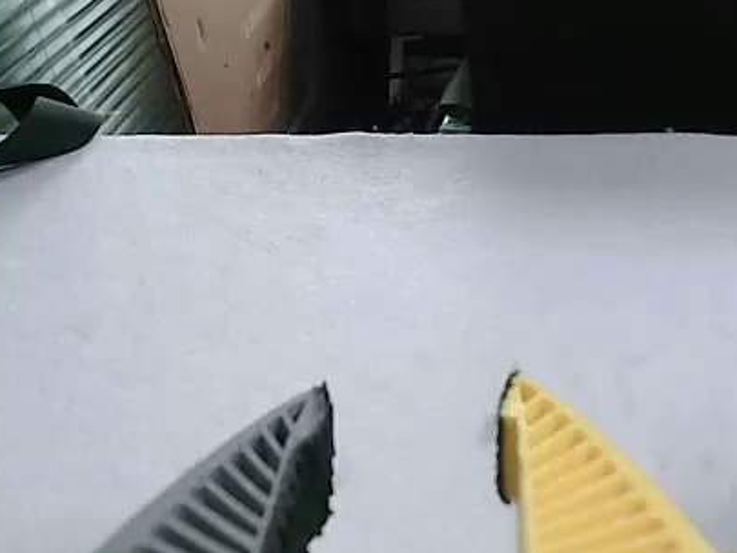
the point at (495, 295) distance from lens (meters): 0.348
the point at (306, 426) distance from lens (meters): 0.127
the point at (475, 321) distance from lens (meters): 0.337
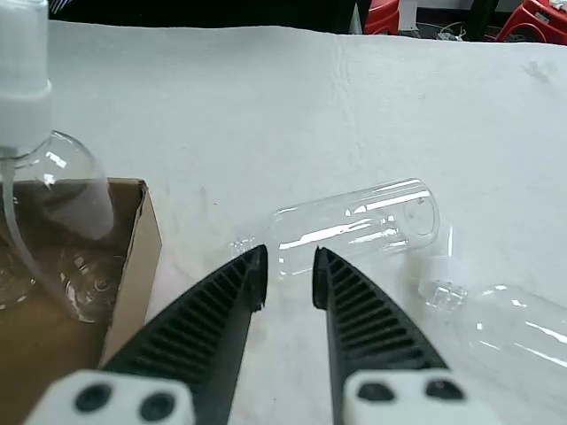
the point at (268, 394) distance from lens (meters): 0.185
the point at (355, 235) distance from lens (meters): 0.242
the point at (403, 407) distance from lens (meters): 0.070
